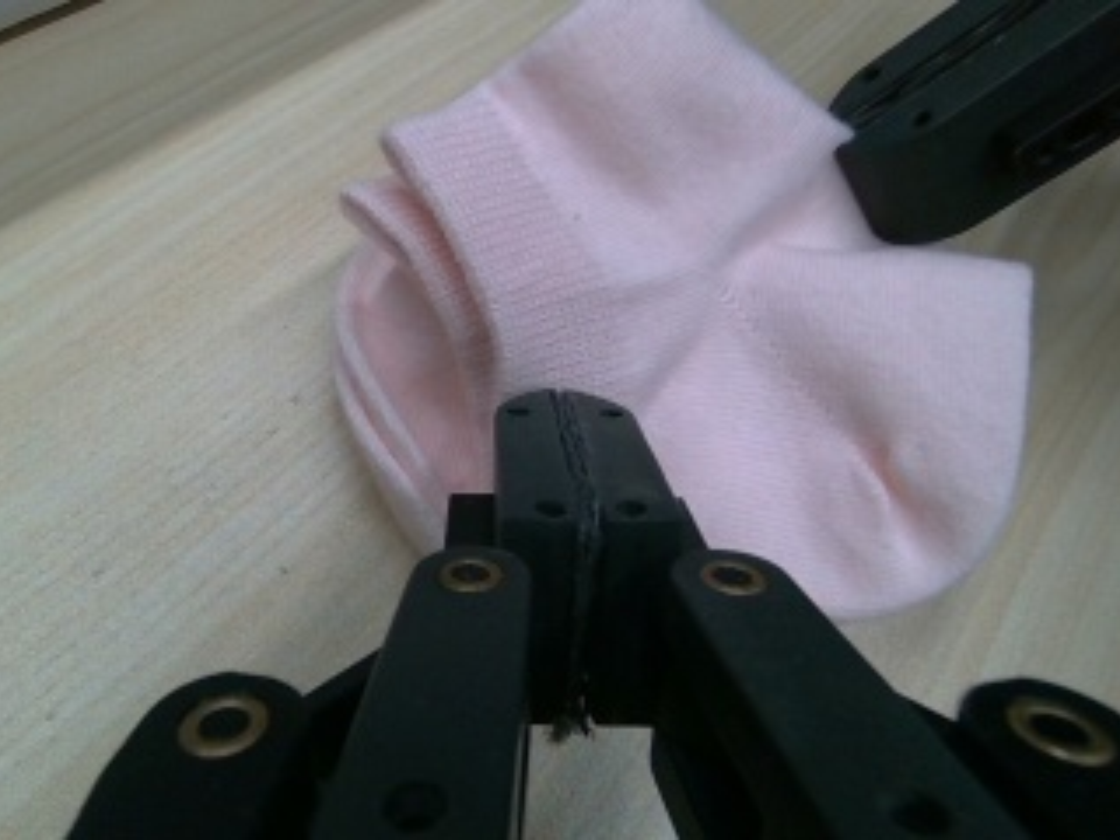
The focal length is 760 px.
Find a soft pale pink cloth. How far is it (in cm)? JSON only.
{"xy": [621, 253], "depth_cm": 10.0}
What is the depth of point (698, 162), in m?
0.104
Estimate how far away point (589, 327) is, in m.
0.098
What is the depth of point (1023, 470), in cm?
14.2
